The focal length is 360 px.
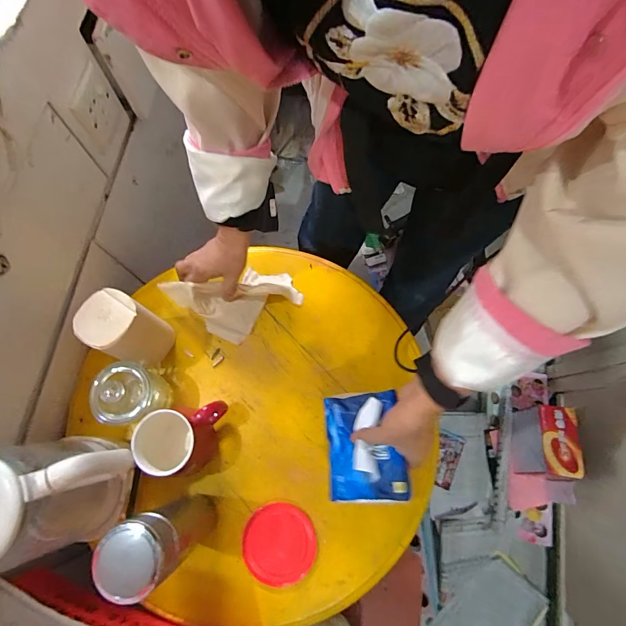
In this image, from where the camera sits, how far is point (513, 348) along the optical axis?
0.321 meters

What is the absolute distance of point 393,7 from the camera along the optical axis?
192 millimetres

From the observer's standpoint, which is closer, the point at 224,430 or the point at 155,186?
the point at 224,430

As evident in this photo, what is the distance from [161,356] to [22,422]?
203mm

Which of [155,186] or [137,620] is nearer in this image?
[137,620]

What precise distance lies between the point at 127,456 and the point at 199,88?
43.3 cm

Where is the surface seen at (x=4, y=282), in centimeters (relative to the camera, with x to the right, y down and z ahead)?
(-38.7, -3.7, 43.6)

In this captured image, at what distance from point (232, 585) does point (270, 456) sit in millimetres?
179

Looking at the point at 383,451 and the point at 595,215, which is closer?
the point at 595,215

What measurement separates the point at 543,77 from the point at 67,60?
0.588 metres

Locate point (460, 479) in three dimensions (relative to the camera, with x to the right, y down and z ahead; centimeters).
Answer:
(40.2, 46.0, 98.4)

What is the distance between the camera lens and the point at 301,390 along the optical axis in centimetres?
56.5

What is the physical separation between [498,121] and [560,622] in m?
1.297

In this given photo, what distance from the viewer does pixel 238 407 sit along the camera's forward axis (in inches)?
21.95

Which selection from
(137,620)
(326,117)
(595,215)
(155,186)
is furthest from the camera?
(155,186)

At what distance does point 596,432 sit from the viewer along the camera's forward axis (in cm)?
99.3

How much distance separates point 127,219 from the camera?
0.697m

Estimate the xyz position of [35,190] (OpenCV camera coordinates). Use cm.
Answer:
(-37.1, -16.2, 47.2)

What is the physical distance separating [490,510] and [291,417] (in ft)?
2.440

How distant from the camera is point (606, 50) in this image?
0.165m

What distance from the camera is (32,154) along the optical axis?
463mm

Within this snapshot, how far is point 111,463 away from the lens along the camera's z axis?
41.5 centimetres

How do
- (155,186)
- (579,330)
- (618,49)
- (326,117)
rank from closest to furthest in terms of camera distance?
(618,49) → (579,330) → (326,117) → (155,186)
